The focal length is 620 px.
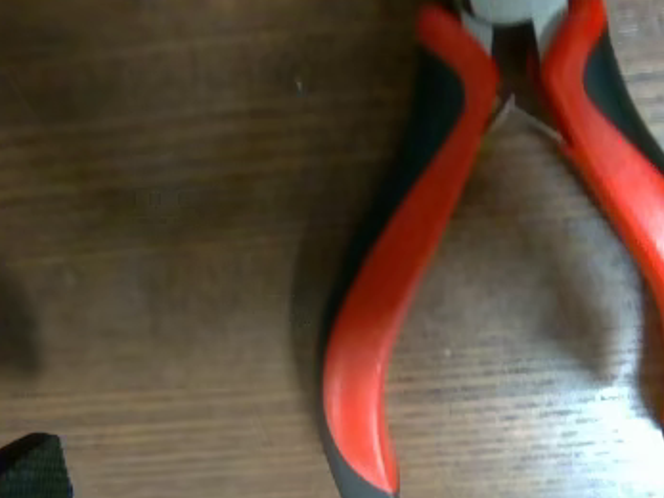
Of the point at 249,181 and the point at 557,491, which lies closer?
the point at 249,181

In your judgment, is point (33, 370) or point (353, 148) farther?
point (33, 370)

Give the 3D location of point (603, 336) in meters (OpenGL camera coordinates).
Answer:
(0.047, -0.015, -0.105)

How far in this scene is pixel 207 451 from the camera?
120 millimetres

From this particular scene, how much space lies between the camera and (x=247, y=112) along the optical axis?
0.094 metres

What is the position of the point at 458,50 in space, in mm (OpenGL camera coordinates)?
(17, 27, -82)

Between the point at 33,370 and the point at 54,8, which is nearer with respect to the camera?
the point at 54,8

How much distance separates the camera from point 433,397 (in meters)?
0.112

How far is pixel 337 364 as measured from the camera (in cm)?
9.9

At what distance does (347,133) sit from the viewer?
94 mm

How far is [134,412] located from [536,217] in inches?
3.16

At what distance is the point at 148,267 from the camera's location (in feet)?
0.345

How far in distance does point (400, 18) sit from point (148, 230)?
5.2 centimetres

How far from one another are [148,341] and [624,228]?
81mm

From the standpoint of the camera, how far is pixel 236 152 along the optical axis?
96 mm

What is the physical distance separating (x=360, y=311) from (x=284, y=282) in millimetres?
16

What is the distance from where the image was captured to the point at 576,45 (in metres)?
0.079

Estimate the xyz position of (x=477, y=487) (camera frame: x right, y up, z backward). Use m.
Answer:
(0.028, -0.046, -0.120)

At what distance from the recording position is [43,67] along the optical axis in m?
0.093

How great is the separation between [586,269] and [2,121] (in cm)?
9.5
